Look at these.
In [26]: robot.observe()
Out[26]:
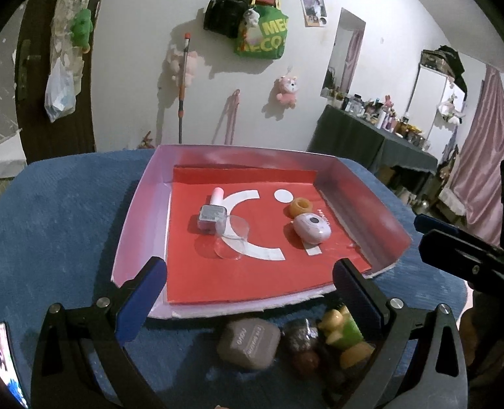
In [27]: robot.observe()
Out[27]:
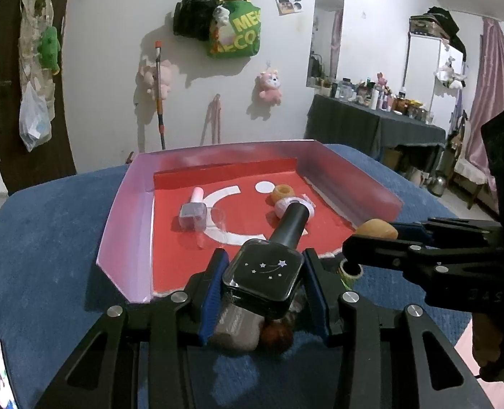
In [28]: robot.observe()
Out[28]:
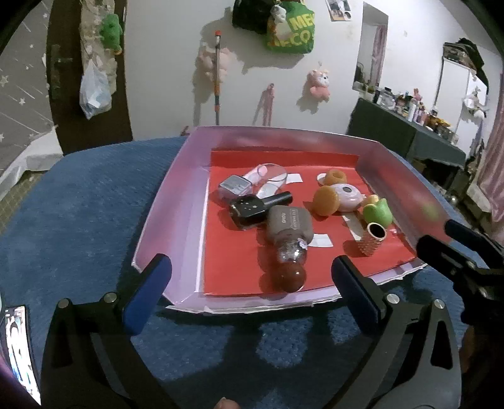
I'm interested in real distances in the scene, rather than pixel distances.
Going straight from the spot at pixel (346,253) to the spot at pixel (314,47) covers 1482 mm.
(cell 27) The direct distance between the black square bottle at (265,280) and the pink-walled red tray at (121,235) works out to 170 mm.
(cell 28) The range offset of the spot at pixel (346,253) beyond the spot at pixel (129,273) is 37 mm.
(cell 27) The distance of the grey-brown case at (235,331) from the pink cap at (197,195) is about 206 mm.
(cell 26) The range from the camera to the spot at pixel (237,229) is 263 mm.
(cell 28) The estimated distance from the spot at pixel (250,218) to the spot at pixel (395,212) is 234 mm.
